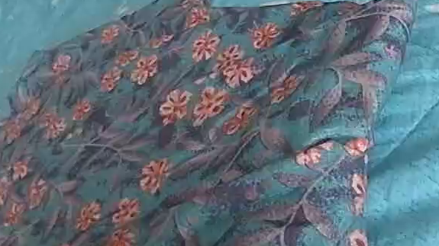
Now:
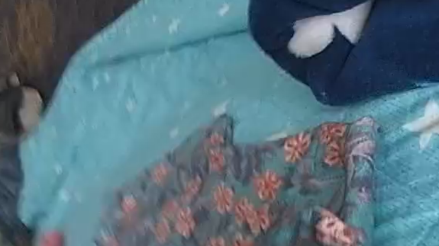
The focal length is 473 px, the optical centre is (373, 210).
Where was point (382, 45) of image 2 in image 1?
out of view
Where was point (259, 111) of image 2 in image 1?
out of view
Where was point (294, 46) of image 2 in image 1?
out of view
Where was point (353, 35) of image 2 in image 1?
out of view
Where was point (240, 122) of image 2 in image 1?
out of view
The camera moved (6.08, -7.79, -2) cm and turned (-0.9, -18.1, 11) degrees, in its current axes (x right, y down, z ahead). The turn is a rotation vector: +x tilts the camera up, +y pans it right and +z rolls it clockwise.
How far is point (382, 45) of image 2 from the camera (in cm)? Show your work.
Same point in image 1: out of view, so can't triangulate
Estimated depth ~ 22.4 cm
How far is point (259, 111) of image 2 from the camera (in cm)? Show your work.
Same point in image 1: out of view, so can't triangulate
Estimated depth ~ 32.0 cm
